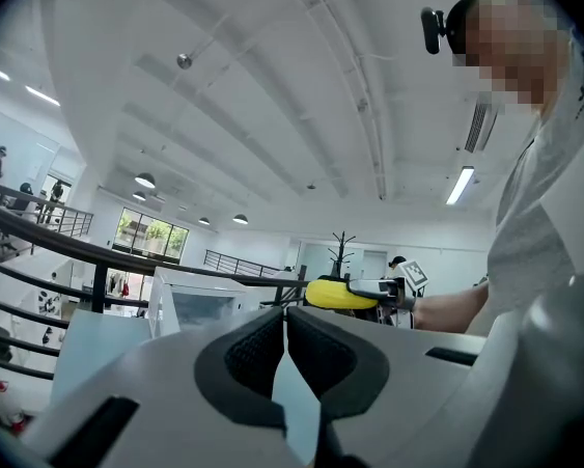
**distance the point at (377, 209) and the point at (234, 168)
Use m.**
About 4.39 m.

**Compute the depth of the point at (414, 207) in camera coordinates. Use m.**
About 3.62 m.

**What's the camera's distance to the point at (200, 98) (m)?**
About 2.12 m.

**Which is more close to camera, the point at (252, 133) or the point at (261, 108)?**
The point at (261, 108).

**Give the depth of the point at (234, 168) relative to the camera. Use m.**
About 4.43 m.

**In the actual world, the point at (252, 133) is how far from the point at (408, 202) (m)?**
About 4.32 m.

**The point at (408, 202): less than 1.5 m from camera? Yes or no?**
No.

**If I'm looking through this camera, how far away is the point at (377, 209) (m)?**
About 4.15 m.

